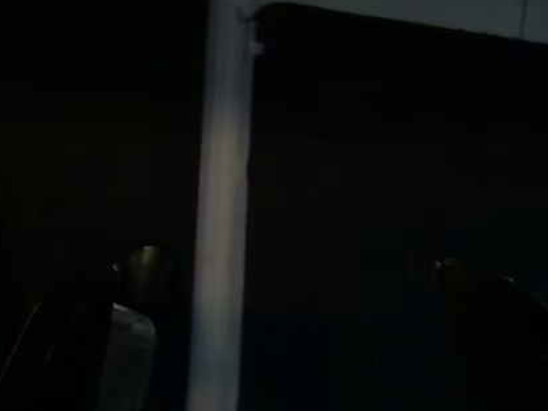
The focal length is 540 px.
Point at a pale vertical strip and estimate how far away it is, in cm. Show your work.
Location: (218, 246)
Endpoints: (194, 253), (244, 256)
Size in the image = sqrt((244 - 194)^2 + (256 - 253)^2) = 50 px
Actual size: about 6.4 cm
Depth = focal length * actual size / size in the image = 540 * 6.4 / 50 = 69.1 cm
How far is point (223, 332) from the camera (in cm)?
68.6
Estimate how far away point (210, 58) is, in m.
0.675
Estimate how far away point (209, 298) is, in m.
0.683
